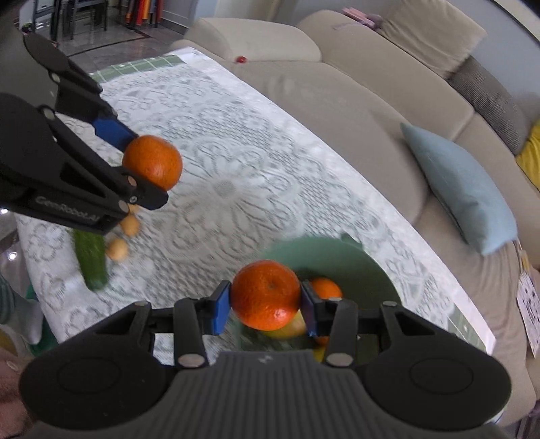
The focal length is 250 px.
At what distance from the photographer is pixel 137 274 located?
266 millimetres

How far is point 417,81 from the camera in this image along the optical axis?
2.824ft

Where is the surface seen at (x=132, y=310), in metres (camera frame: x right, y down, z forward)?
(-0.049, 0.031, 0.080)

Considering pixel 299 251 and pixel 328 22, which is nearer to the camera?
pixel 299 251

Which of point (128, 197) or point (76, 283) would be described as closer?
point (128, 197)

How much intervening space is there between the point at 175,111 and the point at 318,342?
47.6 cm

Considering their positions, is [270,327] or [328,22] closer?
[270,327]

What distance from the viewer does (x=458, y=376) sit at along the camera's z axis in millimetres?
40

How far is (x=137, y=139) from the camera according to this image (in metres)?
0.15

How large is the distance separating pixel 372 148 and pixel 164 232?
0.55 m

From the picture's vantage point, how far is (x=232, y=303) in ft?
0.43

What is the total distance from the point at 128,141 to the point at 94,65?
194.7 centimetres

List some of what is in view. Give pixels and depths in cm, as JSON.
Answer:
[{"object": "cucumber", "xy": [90, 258], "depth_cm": 22.4}, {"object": "green bowl", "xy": [371, 274], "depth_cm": 27.8}]

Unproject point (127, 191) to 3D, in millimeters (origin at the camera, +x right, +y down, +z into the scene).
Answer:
(-72, -19, 117)

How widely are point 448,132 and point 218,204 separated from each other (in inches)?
42.74

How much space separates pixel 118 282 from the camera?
0.25 meters

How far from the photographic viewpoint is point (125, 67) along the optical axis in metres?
0.51

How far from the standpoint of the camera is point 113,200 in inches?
3.80
